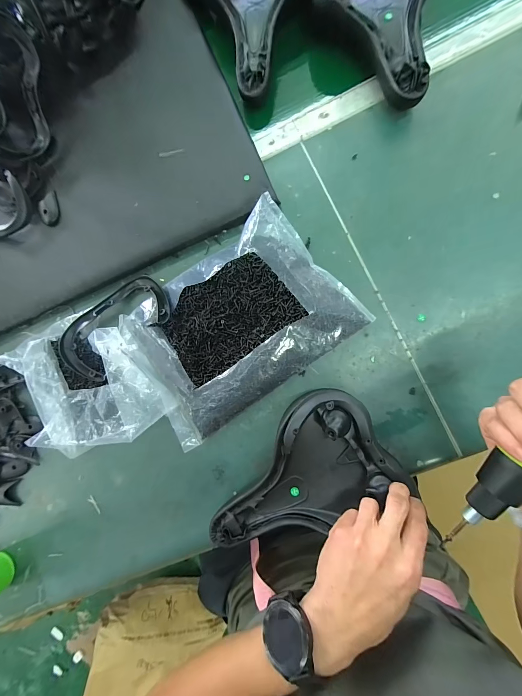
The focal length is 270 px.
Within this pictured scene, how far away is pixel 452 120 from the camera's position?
38.9cm

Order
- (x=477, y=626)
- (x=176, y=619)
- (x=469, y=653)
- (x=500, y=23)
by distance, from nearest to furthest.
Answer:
1. (x=469, y=653)
2. (x=477, y=626)
3. (x=500, y=23)
4. (x=176, y=619)

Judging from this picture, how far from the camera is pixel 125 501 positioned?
421 millimetres

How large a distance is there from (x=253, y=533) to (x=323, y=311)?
0.300 metres

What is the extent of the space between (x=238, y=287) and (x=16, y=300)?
1.229ft

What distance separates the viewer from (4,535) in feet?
1.444

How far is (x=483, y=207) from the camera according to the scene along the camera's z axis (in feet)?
1.218

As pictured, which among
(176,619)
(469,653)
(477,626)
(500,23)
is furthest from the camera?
(176,619)

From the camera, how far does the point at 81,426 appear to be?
1.337 ft

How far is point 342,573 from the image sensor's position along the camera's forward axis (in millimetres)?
246

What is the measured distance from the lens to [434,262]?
374mm

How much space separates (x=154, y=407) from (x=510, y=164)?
59.4 centimetres

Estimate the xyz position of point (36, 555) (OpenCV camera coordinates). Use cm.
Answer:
(-35.2, 32.5, 42.7)

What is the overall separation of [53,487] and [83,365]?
197mm

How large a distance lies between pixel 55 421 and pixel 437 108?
727mm

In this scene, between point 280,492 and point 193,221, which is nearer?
point 280,492

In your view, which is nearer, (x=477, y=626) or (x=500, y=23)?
(x=477, y=626)

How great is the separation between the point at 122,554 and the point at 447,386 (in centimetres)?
52.1

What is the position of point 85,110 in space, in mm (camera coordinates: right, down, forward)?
(-299, -405, 465)

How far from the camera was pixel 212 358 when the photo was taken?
1.326 feet

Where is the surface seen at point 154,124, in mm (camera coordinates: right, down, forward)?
(-177, -370, 450)

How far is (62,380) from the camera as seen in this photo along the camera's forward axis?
1.410 ft

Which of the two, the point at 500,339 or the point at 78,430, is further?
the point at 78,430
